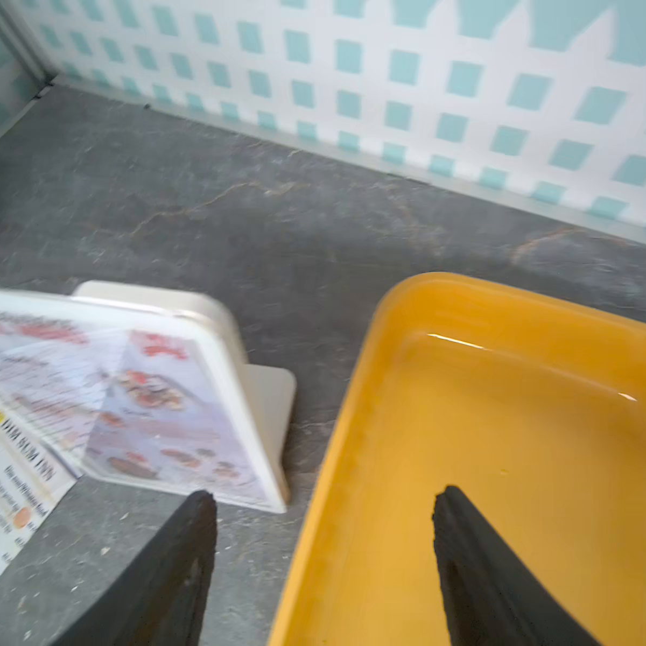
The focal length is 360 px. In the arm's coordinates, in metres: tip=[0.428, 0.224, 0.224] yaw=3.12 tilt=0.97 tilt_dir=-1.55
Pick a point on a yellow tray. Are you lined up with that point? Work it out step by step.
Yellow tray: pixel (352, 402)
Where the gripper would land if lowered straight down: (343, 527)
Gap right in the picture ≈ 0.010 m
Gap up in the picture ≈ 0.069 m
Picture right, in the arm's axes = (cos(yaw), sin(yaw)) = (cos(3.12), sin(3.12)) = (-1.000, 0.022)
Picture up, in the arm's axes = (-sin(yaw), cos(yaw)) = (-0.022, -1.000)
Move = gap right * picture right + gap up * picture up = 0.010 * (-1.000, 0.022) + 0.069 * (-0.022, -1.000) = (-0.012, -0.069) m
Goal = tip + move = (0.428, 0.224) + (-0.012, -0.069) = (0.416, 0.155) m
Distance to move = sqrt((-0.012)^2 + (-0.069)^2) = 0.070 m
Lined up (within 0.02 m)? 0.070 >= 0.02, so no
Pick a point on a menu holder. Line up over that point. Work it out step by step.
Menu holder: pixel (129, 391)
Where the gripper would land if lowered straight down: (343, 527)
Gap right in the picture ≈ -0.096 m
Gap up in the picture ≈ 0.051 m
Picture right, in the arm's axes = (cos(yaw), sin(yaw)) = (cos(3.12), sin(3.12)) = (-1.000, 0.022)
Picture up, in the arm's axes = (-sin(yaw), cos(yaw)) = (-0.022, -1.000)
Move = gap right * picture right + gap up * picture up = -0.096 * (-1.000, 0.022) + 0.051 * (-0.022, -1.000) = (0.095, -0.053) m
Goal = tip + move = (0.428, 0.224) + (0.095, -0.053) = (0.523, 0.171) m
Distance to move = sqrt(0.095^2 + (-0.053)^2) = 0.109 m
Lined up to begin with (within 0.02 m)? 0.109 >= 0.02, so no
